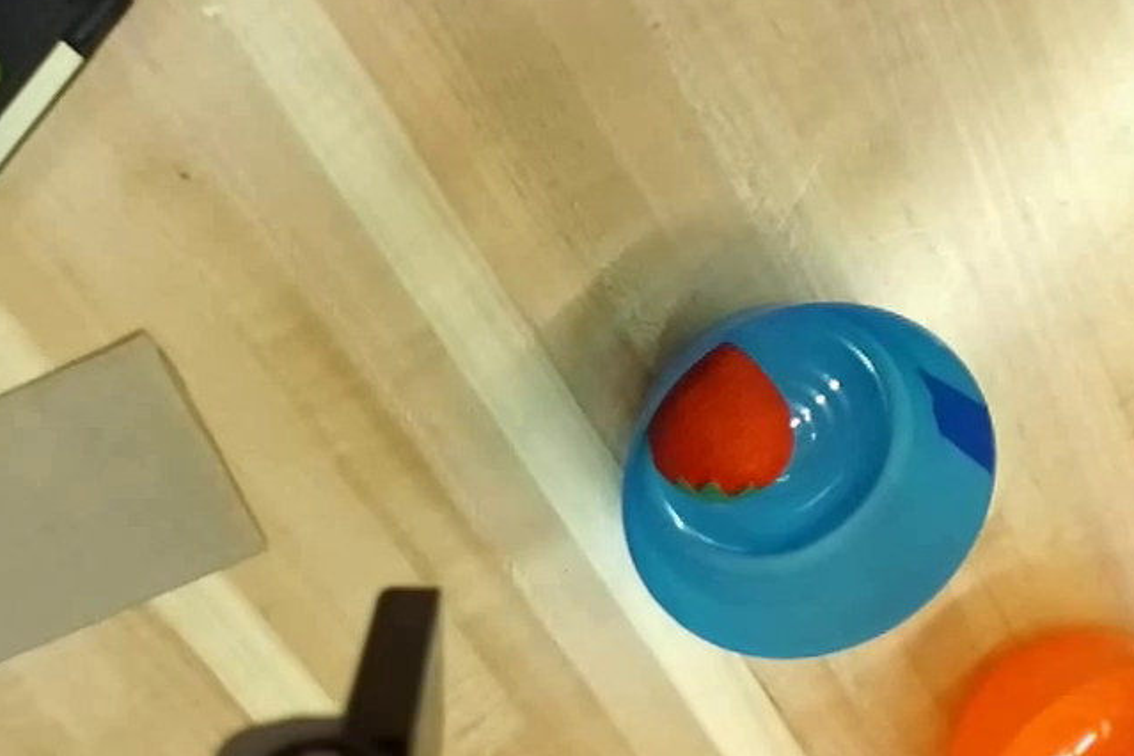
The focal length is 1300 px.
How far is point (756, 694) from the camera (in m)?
0.485
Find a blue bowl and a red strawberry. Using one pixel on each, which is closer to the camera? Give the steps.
Blue bowl: pixel (849, 581), depth ≈ 44.9 cm
Red strawberry: pixel (723, 419), depth ≈ 39.8 cm
Comparison: 39.8 < 44.9
Closer to the camera: red strawberry
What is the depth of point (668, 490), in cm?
44.9
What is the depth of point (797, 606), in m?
0.446
